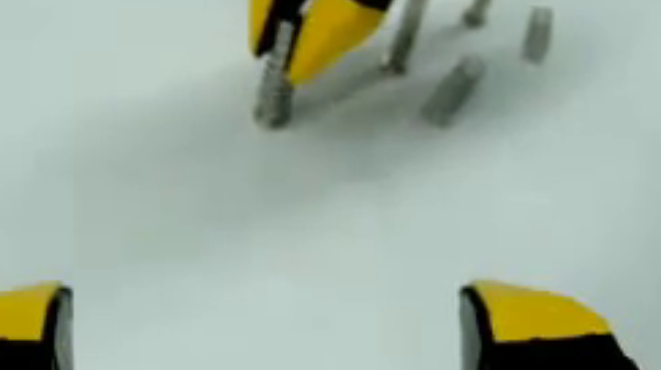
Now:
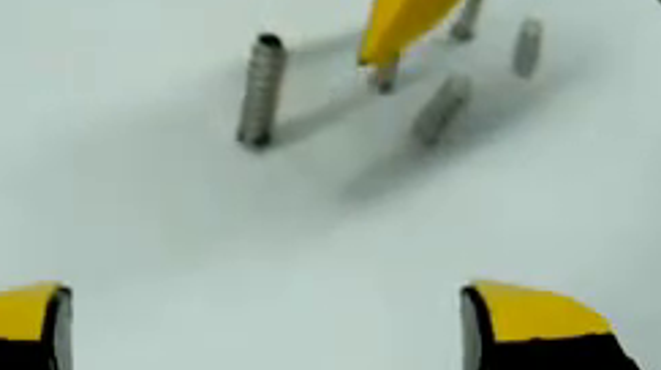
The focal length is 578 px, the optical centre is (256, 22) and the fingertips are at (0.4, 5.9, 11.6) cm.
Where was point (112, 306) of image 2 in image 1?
[117, 299]
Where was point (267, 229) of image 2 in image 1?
[273, 220]
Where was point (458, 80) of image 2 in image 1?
[472, 62]
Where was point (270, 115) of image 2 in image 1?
[287, 95]
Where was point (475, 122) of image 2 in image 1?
[485, 107]
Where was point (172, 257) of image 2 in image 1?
[185, 240]
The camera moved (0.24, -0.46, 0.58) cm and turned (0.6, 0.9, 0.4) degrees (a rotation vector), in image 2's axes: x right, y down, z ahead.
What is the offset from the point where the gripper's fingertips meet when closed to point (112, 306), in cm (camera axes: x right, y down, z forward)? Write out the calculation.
Same point in image 1: (117, 299)
Lens distortion: too large to triangulate
Depth ≈ 18.5 cm
Right of the camera ≈ -5.2 cm
Down from the camera ≈ 10.2 cm
From the fingertips = (right, down, depth) − fingertips = (-5.2, 10.2, 18.5) − (0.4, 5.9, 11.6) = (-5.6, 4.3, 6.9) cm
If I closed now, would that point be between the fingertips? no
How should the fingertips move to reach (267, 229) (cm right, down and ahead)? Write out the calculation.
Same point in image 1: (273, 220)
Lens distortion: too large to triangulate
Depth ≈ 22.3 cm
Right of the camera ≈ 0.4 cm
Down from the camera ≈ 8.4 cm
From the fingertips = (right, down, depth) − fingertips = (0.4, 8.4, 22.3) − (0.4, 5.9, 11.6) = (0.0, 2.5, 10.7) cm
If I closed now, would that point be between the fingertips? no
